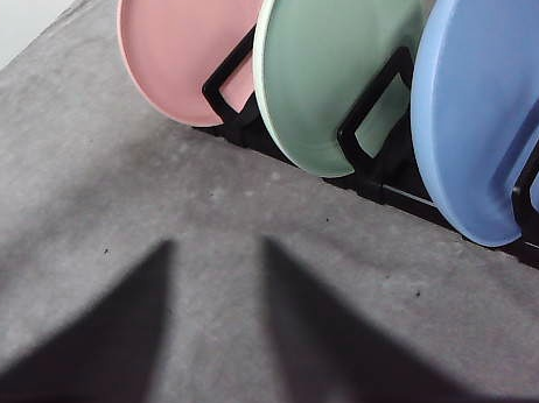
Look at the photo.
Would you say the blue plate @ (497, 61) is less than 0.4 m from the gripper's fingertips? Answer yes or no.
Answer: yes
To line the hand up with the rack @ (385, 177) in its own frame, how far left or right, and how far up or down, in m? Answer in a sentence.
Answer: The gripper should go 0.140 m to the right and 0.123 m down.
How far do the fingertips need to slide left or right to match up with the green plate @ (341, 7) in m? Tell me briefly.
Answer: Roughly 0.101 m to the right for the green plate @ (341, 7).
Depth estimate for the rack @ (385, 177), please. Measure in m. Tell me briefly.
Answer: Looks like 0.434 m.
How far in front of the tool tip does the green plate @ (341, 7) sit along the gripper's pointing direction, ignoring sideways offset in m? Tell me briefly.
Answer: Something like 0.322 m.
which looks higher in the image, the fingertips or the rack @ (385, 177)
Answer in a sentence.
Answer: In the image, the rack @ (385, 177) appears higher than the fingertips.
